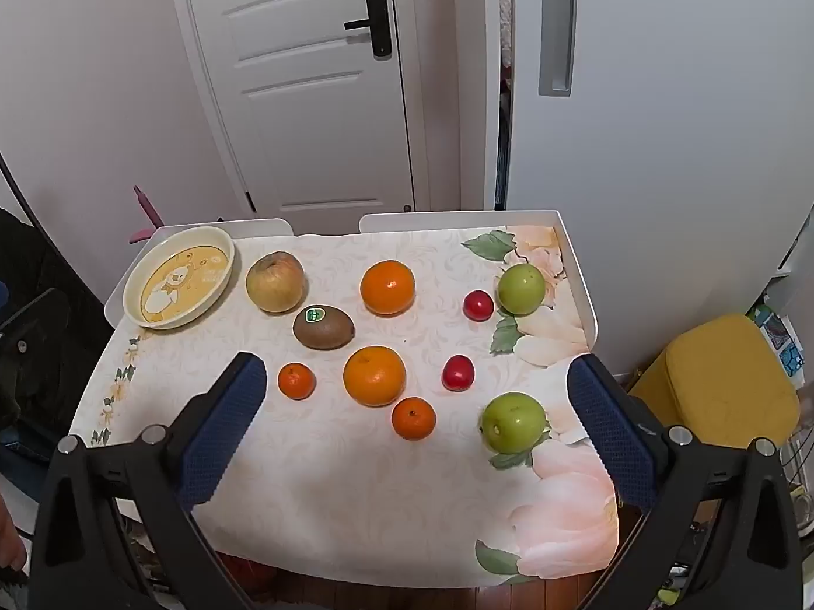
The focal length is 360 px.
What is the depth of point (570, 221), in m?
0.556
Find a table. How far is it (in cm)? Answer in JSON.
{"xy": [355, 518], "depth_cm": 23.5}
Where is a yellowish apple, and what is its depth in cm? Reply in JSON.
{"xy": [275, 281], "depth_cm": 37.1}
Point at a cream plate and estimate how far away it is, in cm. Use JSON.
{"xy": [135, 293], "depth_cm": 41.7}
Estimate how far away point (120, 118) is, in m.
0.750
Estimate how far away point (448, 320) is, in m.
0.383
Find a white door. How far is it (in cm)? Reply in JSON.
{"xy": [297, 34], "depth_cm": 101.2}
